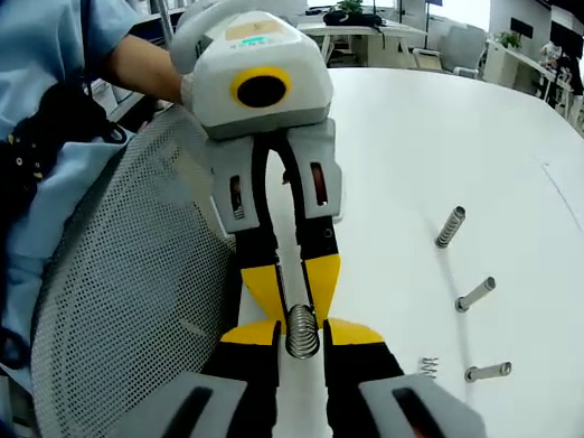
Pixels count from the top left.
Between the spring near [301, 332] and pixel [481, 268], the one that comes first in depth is the spring near [301, 332].
